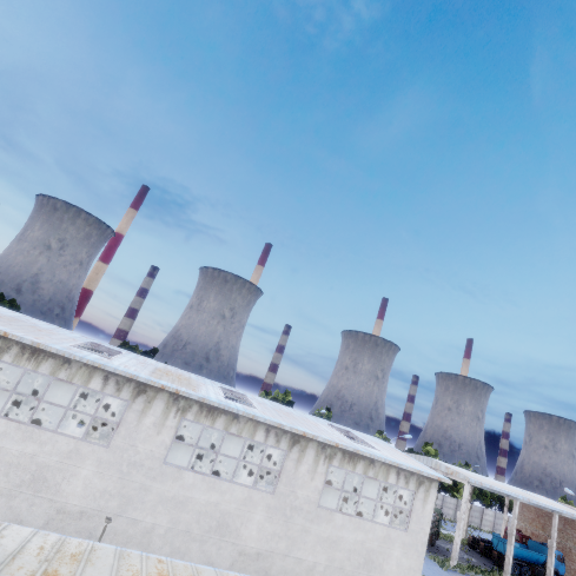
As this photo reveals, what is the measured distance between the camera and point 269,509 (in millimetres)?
18814

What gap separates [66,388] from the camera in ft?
104

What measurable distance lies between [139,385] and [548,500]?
2157 inches

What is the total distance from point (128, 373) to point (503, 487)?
147 ft

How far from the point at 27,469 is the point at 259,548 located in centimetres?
1067

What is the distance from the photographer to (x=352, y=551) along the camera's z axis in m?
19.5

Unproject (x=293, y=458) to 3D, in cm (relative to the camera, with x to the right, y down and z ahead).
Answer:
(41, 877, 1959)

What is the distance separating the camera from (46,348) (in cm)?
1718

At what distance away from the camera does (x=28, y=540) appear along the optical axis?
788 cm

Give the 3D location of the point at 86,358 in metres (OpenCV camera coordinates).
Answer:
(-8.77, 3.14, 17.52)

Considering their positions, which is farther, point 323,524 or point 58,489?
point 323,524

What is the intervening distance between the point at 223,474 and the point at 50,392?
15.4 metres

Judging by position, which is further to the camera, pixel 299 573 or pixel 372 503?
pixel 372 503

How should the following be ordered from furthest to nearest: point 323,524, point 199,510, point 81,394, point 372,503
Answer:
point 81,394
point 372,503
point 323,524
point 199,510

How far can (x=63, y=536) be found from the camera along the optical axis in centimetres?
858

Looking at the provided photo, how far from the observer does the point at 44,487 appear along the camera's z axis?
1661 cm

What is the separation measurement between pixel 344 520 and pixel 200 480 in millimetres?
7772

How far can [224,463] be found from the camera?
33.8 m

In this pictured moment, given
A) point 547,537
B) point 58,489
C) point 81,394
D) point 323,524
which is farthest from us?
point 547,537

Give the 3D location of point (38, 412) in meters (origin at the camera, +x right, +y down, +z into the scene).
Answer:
(-18.92, 9.60, 30.84)

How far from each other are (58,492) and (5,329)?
7264 mm

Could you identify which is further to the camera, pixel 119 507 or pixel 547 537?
pixel 547 537

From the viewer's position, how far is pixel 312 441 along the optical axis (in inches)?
788
